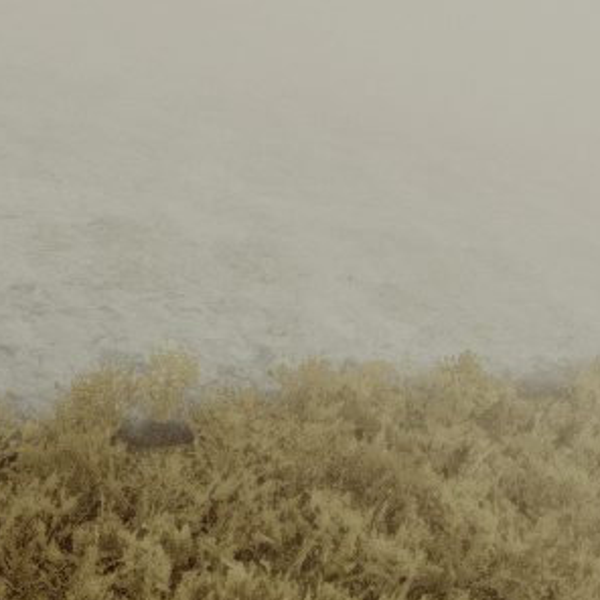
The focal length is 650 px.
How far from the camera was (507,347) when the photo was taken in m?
8.89

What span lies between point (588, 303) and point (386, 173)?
649cm

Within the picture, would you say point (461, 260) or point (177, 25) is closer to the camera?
point (461, 260)

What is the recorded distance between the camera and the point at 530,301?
10.8 metres

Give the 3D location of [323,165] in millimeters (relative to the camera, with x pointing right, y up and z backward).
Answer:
(570, 3316, -15403)

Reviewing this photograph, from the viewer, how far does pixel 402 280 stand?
10.2 metres

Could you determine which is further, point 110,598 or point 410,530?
point 410,530

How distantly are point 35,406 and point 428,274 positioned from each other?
687 cm

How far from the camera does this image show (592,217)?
1771cm

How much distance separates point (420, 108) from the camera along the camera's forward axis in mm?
30429

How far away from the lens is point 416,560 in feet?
14.7

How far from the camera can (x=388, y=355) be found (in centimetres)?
785

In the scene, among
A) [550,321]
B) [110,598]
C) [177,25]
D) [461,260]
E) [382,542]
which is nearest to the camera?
[110,598]

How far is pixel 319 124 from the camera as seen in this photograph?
64.8ft

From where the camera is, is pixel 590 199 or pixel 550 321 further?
pixel 590 199

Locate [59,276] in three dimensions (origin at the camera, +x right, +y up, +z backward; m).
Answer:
(-2.80, 0.31, -7.58)

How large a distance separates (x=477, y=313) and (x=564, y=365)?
1503mm

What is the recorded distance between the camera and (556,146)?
29.8 meters

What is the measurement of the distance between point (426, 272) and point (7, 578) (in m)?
8.00

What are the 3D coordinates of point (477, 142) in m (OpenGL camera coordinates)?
(6.87, 6.16, -24.55)

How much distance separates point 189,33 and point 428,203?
87.7ft

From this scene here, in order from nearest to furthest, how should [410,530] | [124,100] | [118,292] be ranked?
[410,530], [118,292], [124,100]

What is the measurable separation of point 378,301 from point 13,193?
18.1 ft
